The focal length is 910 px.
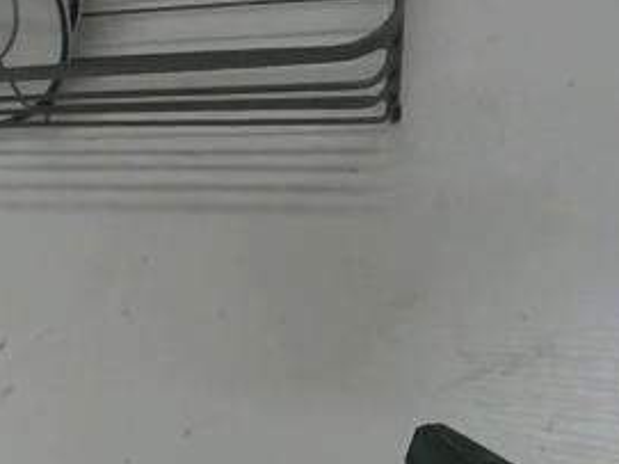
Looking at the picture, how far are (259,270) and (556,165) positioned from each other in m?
0.150

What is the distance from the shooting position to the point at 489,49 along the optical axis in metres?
0.484

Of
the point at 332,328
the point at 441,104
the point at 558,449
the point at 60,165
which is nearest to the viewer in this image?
the point at 558,449

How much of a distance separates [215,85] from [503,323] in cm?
20.6

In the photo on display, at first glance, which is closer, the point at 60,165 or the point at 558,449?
the point at 558,449

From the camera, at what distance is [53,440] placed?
452 millimetres

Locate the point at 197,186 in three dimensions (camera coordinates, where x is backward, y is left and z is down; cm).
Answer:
(-49.2, 6.1, -2.5)

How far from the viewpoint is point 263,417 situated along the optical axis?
0.434m

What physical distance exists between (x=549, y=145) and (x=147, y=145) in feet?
0.691

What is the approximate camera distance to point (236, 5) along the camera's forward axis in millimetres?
530

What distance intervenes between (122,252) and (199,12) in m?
0.150

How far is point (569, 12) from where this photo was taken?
0.482 meters

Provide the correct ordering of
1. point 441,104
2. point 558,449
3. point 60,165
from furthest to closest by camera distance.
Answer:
point 60,165, point 441,104, point 558,449

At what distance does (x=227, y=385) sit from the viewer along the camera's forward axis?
444 millimetres

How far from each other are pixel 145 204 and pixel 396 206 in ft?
0.447

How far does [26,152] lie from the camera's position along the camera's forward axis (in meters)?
0.526

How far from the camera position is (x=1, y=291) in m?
0.494

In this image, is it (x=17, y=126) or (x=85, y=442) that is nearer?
(x=85, y=442)

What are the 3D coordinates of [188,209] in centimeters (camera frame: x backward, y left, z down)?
(-48.7, 6.6, -1.2)

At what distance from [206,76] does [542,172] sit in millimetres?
189

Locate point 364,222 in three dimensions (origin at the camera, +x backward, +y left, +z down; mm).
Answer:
(-462, -26, -4)

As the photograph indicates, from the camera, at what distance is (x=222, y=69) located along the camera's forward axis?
0.498 meters
